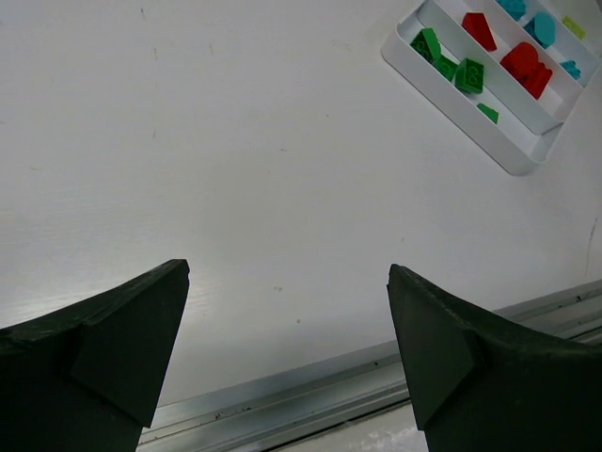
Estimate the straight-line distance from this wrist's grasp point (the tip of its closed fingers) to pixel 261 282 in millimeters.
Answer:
243

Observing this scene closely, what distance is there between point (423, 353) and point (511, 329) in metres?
0.030

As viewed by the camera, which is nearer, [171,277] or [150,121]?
[171,277]

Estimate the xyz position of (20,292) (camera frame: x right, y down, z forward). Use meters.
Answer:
(-0.252, 0.056, 0.327)

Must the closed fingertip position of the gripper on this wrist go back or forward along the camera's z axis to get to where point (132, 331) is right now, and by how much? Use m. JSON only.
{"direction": "back", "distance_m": 0.047}

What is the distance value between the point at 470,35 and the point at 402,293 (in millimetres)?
558

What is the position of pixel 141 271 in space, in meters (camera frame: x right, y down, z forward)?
(-0.155, 0.041, 0.358)

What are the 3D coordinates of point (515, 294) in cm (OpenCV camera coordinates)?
(27.5, 8.3, 46.9)

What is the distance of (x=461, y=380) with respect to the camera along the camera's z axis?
81mm

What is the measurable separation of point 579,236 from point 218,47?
0.554m

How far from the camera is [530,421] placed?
6.1 cm

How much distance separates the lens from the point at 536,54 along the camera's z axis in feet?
1.769

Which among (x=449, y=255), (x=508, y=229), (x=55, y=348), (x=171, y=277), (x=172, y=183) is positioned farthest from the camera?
(x=508, y=229)

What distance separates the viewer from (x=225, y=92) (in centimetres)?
42.9

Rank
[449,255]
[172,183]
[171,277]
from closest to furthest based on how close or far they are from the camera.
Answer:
[171,277] → [172,183] → [449,255]

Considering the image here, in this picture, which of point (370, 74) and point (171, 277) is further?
point (370, 74)

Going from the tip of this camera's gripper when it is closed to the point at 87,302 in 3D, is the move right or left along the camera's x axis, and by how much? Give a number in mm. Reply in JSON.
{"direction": "left", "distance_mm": 51}

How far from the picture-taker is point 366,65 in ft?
1.623

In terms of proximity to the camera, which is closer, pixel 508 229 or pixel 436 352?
pixel 436 352

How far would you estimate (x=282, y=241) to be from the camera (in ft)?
1.324

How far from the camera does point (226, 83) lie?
17.01 inches

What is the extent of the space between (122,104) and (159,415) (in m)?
0.315

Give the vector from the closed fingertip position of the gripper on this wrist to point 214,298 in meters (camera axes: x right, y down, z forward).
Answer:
(-0.080, 0.052, 0.221)

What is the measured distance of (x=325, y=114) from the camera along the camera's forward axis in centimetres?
45.8

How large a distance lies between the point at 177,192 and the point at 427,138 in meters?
0.327

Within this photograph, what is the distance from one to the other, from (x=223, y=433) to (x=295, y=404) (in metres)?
0.074

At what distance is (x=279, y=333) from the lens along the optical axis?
0.379 m
